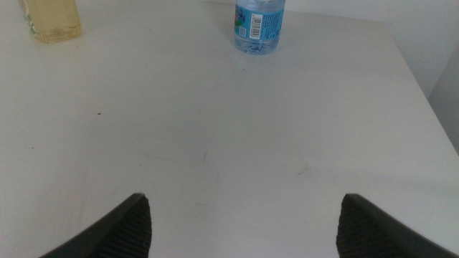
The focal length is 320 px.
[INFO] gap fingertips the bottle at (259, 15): 14 inches
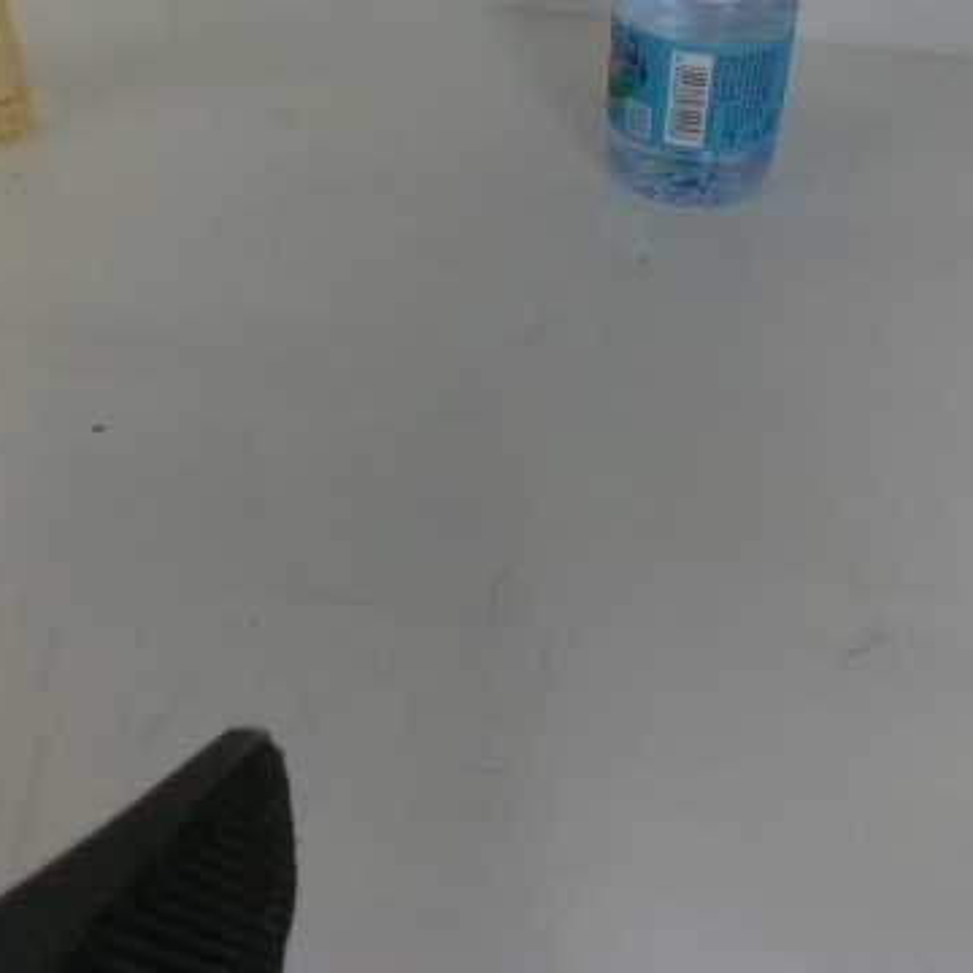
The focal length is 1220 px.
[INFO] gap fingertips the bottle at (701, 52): 14 inches
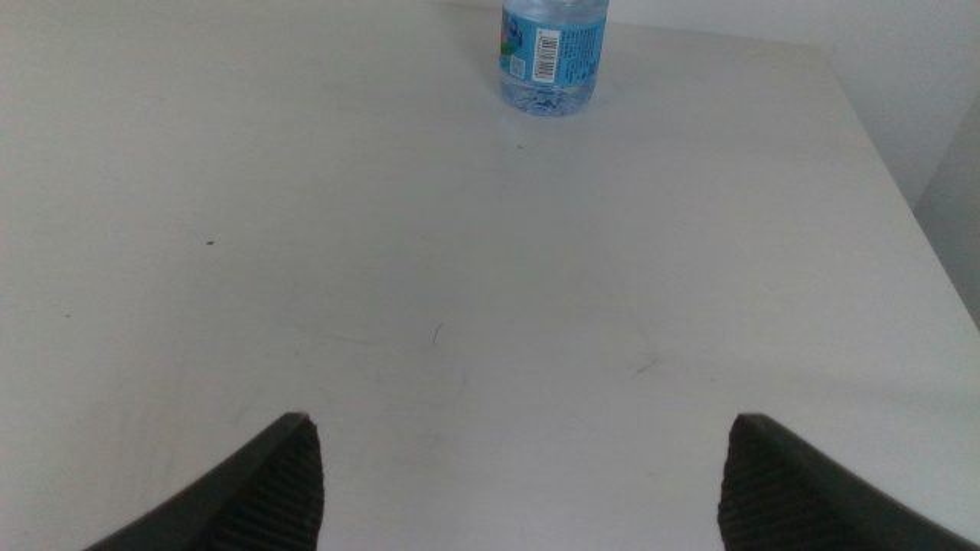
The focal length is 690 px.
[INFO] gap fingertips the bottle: 14 inches
